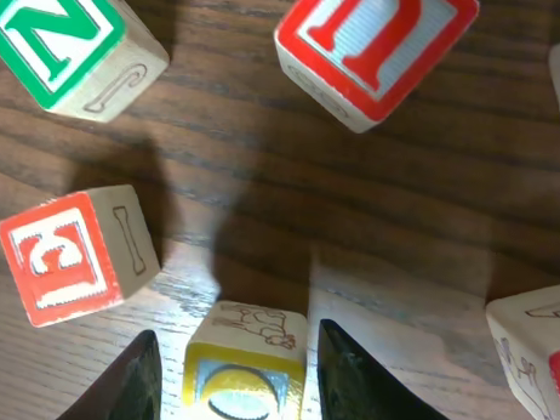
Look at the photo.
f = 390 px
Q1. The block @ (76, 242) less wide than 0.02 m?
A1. No.

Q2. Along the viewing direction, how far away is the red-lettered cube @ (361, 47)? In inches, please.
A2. 3.2 in.

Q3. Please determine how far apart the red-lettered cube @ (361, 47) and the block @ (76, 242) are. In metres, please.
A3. Roughly 0.080 m.

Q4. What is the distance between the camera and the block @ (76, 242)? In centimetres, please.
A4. 9.9 cm from the camera.

